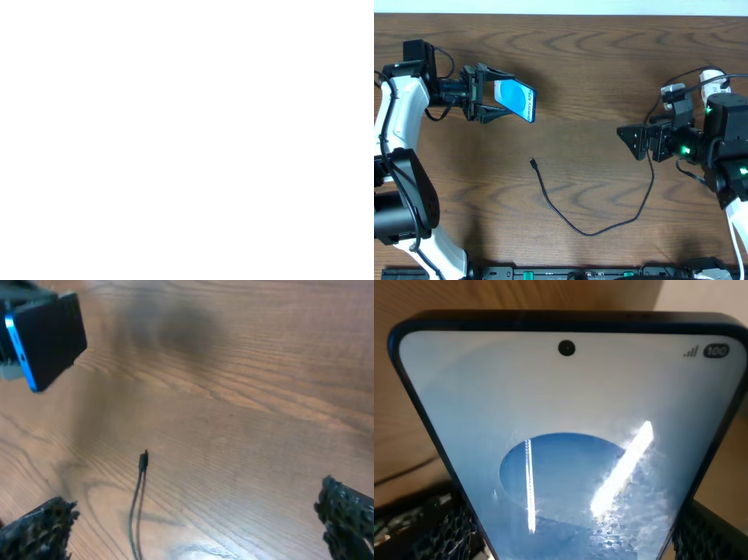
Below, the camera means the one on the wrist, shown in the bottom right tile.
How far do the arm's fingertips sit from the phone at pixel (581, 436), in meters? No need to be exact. 0.04 meters
